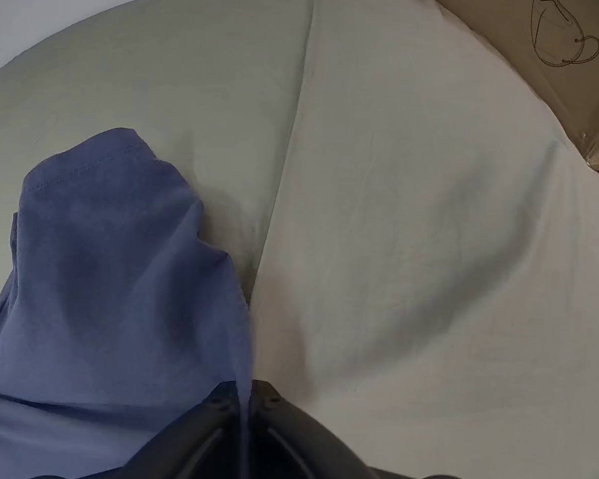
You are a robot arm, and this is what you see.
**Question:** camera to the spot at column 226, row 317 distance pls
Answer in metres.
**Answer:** 0.116 metres

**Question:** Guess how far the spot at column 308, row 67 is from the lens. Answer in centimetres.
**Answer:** 22.6 centimetres

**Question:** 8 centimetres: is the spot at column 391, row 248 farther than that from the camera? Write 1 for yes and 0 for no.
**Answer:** 1

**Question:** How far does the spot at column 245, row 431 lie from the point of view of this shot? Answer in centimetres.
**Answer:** 7.7 centimetres

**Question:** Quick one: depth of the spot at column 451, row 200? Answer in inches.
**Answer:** 6.5 inches

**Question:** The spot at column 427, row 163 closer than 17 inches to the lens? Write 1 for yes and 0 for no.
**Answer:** 1

